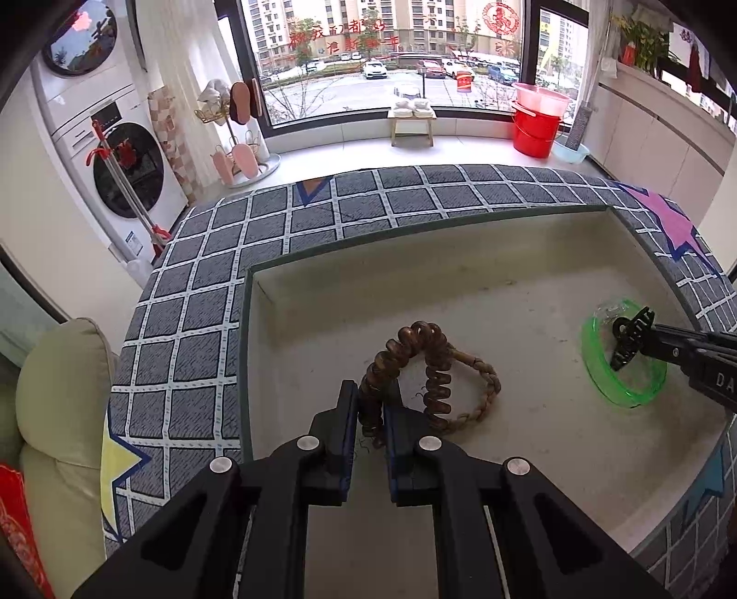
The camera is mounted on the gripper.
If you measured straight from the point at (438,97) to the point at (573,335) with a ruler, what would you get?
A. 1.90 m
B. 2.82 m
C. 4.18 m
D. 6.20 m
A.
If you measured straight from the point at (514,159) to the point at (604,415) with a ruler, what would you get?
A. 1.73 m
B. 0.80 m
A.
If you measured straight from the point at (147,239) to the point at (529,367) with a ruler, what would you get?
A. 1.51 m
B. 0.77 m
A.
Please tell me the depth of the point at (573,335) as seen from the camera.
A. 0.14 m
B. 0.30 m
A.
How much distance separates the camera from the point at (232,421)?
A. 0.08 m
B. 0.14 m
C. 0.04 m
B.
